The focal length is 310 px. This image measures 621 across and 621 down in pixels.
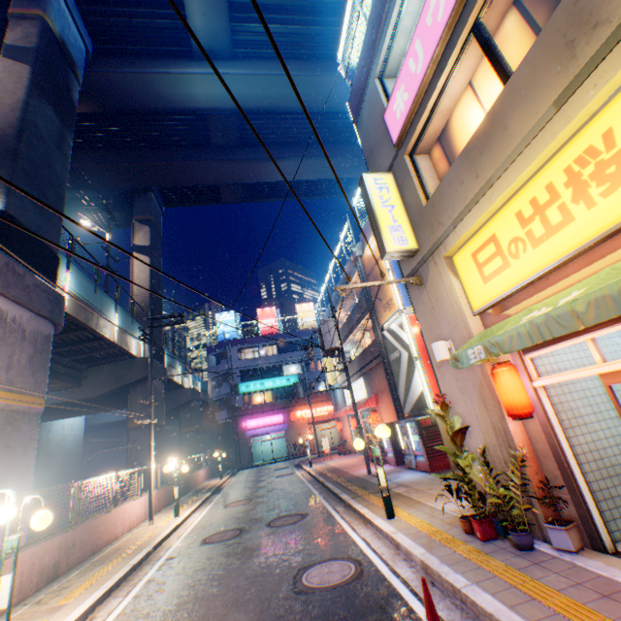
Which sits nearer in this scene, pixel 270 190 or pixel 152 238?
pixel 152 238

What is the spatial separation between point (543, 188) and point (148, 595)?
10.6m

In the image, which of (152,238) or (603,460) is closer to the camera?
(603,460)

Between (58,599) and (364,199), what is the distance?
1179cm

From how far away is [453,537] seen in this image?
19.6 feet

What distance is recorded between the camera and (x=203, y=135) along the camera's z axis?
82.4 ft

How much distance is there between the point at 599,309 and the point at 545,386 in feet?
9.78

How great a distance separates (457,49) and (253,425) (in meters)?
39.1

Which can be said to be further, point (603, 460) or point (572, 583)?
point (603, 460)

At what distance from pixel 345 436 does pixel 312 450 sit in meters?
12.1

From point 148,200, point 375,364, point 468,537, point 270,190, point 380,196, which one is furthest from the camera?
point 270,190

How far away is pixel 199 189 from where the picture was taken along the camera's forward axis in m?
30.2

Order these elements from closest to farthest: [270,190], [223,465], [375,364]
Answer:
[375,364] → [270,190] → [223,465]

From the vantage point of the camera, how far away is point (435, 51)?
605 centimetres

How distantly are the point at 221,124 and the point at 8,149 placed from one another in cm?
1619

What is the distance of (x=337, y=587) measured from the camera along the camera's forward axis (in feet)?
17.8

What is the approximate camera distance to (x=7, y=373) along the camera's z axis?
934 cm

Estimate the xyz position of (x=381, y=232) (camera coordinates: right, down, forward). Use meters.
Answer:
(1.79, -1.96, 7.80)

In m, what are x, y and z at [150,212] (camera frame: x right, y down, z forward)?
(-13.91, -8.58, 27.06)

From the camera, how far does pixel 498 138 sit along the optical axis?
505cm

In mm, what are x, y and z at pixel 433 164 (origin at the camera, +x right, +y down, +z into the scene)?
(3073, -3656, 7773)

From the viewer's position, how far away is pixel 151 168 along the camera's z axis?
25.2 metres

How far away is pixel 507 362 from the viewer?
5570 mm
